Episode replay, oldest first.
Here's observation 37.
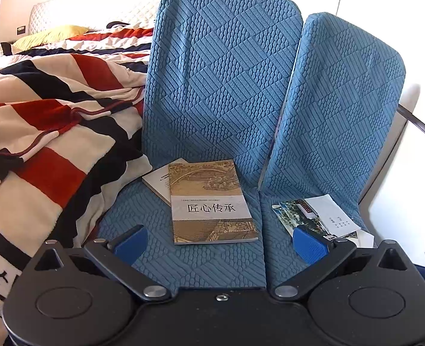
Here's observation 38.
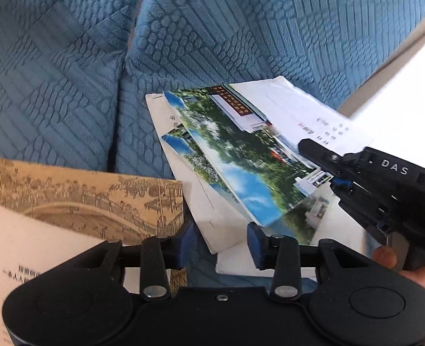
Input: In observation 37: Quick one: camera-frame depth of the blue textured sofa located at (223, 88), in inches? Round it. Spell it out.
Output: Twenty-one inches
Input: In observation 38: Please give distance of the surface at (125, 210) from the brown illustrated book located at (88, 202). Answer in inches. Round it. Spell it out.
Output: One inch
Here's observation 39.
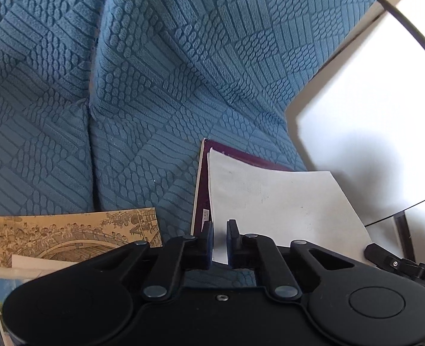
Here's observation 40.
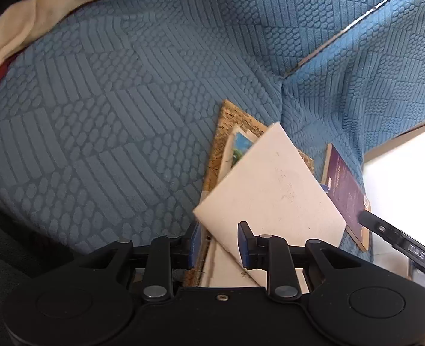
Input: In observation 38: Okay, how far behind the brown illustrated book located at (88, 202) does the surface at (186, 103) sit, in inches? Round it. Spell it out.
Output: Three inches
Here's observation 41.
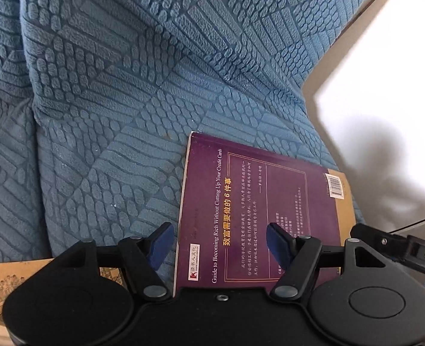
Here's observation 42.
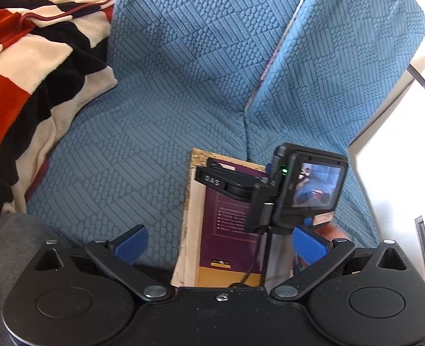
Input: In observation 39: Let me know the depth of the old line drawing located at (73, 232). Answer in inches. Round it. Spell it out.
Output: Seven inches
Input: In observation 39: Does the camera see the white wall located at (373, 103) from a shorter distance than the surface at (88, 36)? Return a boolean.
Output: False
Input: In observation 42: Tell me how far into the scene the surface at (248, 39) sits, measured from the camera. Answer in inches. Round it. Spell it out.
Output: Sixteen inches
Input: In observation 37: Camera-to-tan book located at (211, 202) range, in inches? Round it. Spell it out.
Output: Twenty-two inches
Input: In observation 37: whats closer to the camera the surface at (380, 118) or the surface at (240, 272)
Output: The surface at (240, 272)
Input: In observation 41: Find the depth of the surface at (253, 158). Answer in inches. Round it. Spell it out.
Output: Nine inches
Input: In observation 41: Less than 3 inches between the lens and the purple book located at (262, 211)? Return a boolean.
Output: False
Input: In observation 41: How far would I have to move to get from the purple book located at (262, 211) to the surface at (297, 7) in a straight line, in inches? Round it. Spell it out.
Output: Nine inches
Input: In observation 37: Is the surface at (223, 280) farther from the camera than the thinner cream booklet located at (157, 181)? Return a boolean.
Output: False
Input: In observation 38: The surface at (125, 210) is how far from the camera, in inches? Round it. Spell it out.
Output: Six inches
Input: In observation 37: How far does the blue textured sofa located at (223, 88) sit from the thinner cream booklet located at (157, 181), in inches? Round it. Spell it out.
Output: Twelve inches
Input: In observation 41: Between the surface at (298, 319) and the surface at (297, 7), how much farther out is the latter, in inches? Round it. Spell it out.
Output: Five inches
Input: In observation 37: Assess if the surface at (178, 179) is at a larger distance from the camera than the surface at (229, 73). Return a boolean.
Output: True
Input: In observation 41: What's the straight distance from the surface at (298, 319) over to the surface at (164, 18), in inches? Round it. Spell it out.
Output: Eight inches
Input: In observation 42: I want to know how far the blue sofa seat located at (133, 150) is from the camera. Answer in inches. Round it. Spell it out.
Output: Fifteen inches
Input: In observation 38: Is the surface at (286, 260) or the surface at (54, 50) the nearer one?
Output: The surface at (286, 260)
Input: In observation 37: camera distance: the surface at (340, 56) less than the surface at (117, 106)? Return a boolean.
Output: True
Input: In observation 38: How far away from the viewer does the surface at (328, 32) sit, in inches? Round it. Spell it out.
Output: Nine inches
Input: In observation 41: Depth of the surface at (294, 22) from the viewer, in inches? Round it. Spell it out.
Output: Eight inches
